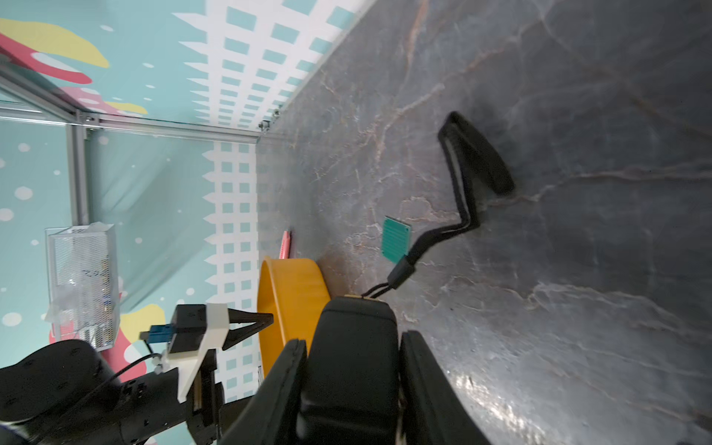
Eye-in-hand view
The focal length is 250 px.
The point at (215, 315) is 122mm above the work surface.
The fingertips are 76mm off the work surface.
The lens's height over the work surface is 121mm.
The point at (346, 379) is 91mm above the work surface.
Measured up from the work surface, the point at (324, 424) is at 98mm.
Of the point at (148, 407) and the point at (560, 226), the point at (148, 407) is higher.
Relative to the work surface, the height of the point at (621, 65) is 0mm.
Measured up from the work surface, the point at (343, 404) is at 94mm.
